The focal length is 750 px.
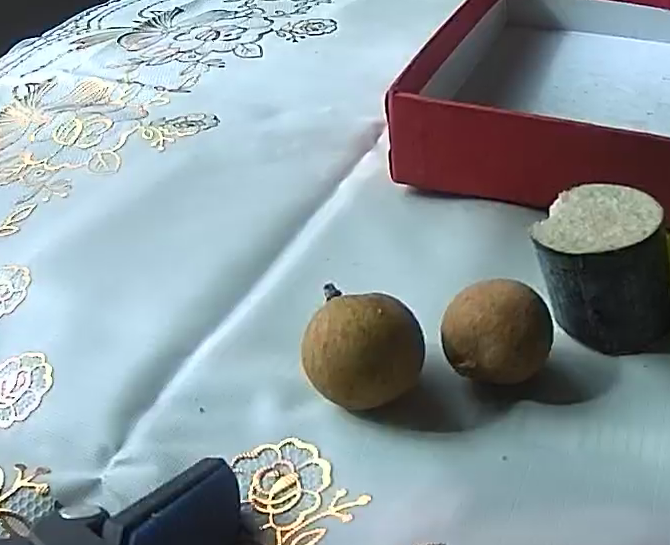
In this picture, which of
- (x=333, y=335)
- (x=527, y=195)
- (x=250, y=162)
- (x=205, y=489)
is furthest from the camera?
(x=250, y=162)

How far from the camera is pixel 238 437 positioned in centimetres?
17.1

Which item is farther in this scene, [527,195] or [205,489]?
[527,195]

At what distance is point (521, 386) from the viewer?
177 millimetres

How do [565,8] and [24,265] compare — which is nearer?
[24,265]

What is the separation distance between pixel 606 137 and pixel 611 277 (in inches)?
2.17

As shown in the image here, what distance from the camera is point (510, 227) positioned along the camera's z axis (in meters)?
0.229

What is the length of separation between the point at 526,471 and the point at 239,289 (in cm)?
10.3

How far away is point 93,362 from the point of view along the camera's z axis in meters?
0.197

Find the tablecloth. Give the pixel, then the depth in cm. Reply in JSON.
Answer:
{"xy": [8, 216], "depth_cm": 26.7}

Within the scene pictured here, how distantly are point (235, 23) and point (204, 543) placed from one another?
1.141ft

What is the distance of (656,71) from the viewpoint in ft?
1.039

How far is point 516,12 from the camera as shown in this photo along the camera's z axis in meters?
0.370

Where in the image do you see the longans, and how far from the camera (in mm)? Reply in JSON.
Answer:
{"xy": [363, 353], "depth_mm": 162}

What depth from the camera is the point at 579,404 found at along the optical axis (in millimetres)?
169

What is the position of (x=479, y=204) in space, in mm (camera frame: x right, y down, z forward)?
(47, -23, 242)

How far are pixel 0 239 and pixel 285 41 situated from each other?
19.4cm

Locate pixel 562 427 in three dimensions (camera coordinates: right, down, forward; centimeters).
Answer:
(5.2, 3.6, 16.4)

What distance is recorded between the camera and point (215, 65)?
0.364 m
